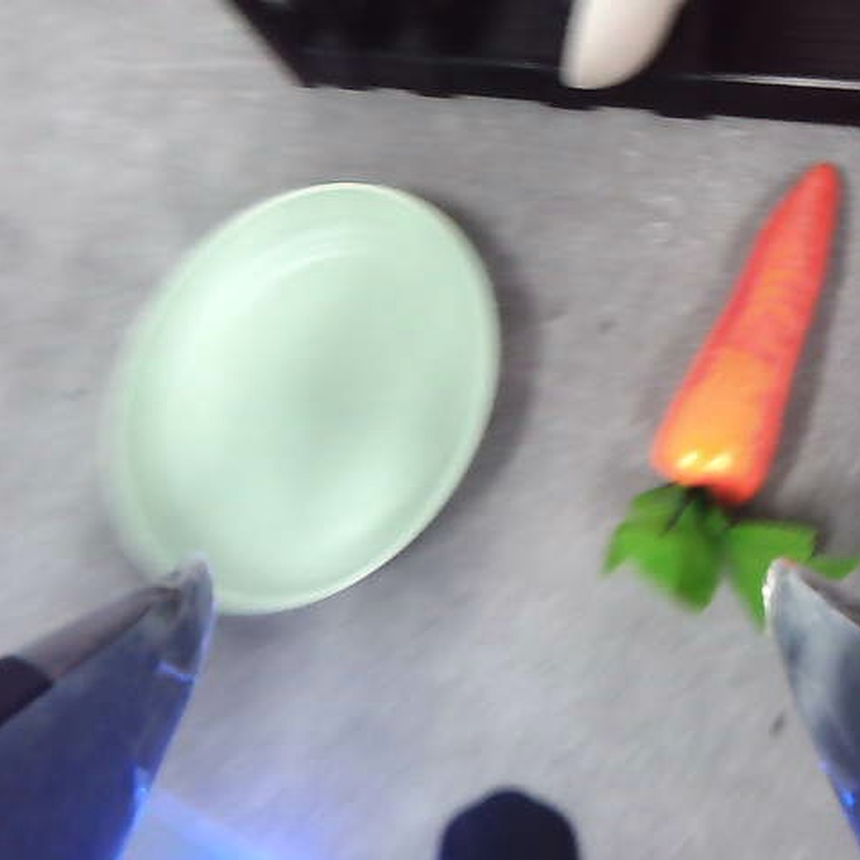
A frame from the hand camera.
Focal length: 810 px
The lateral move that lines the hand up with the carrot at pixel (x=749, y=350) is 9 cm to the right.
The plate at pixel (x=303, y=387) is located 28 cm from the end effector's fingertips.
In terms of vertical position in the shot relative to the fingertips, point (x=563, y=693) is further down.
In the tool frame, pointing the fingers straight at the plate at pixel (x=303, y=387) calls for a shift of 9 cm to the left and 5 cm down.
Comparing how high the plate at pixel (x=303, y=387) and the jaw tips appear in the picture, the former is higher.
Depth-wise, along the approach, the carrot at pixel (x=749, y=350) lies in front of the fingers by 16 cm.
